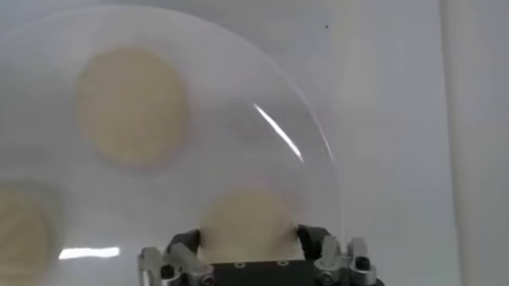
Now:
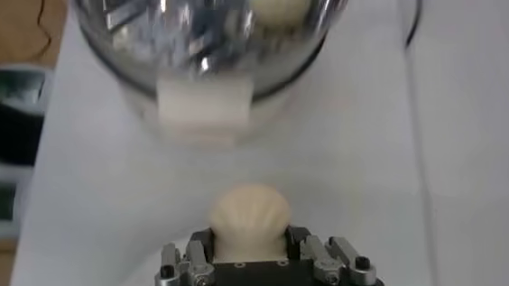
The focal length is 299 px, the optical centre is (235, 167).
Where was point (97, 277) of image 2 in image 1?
out of view
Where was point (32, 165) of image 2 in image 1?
out of view
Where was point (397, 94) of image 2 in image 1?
out of view
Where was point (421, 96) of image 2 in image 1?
out of view
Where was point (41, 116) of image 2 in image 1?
out of view
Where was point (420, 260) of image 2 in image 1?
[443, 94]
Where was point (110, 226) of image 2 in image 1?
out of view
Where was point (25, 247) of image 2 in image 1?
out of view
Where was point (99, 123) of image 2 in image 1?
out of view
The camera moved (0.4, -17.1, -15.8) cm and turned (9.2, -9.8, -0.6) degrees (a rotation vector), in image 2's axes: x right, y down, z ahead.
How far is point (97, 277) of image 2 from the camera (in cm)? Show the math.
Same point in image 1: out of view, so can't triangulate
Estimated depth ~ 39.7 cm
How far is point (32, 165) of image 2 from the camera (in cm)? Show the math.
Same point in image 1: out of view, so can't triangulate
Estimated depth ~ 89.3 cm
